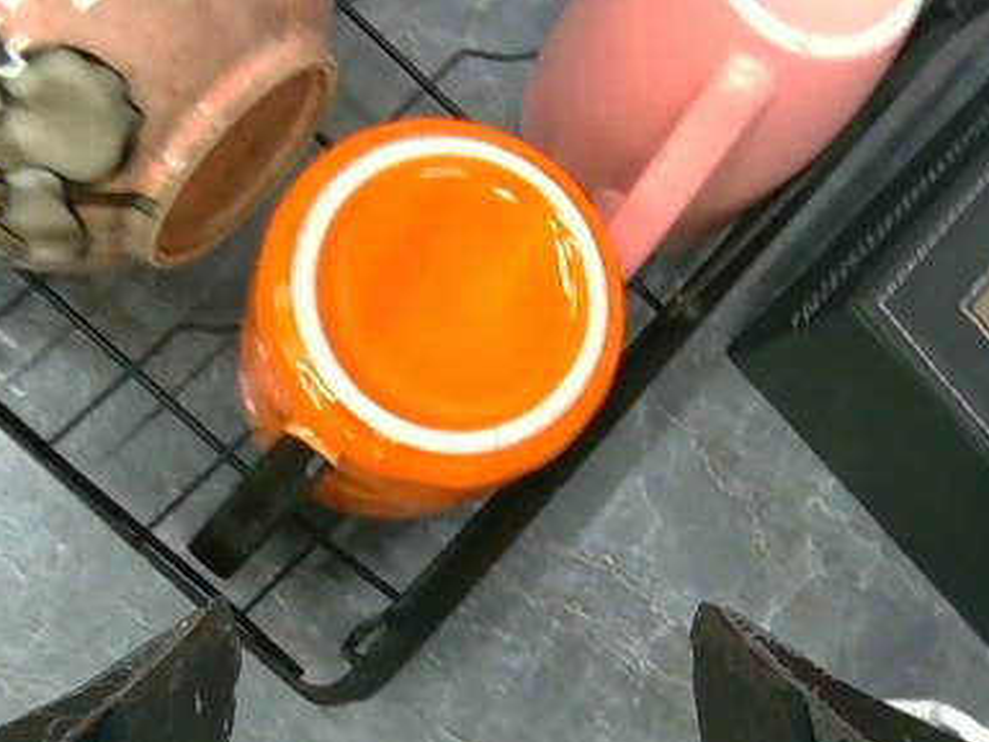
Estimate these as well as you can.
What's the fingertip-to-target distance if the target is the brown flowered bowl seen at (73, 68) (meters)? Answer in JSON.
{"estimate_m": 0.133}

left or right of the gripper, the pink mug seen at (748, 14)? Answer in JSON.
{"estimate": "right"}

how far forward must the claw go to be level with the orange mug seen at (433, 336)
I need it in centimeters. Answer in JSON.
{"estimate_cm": 8.7}

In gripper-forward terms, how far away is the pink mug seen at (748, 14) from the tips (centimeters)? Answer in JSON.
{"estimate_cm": 14.3}

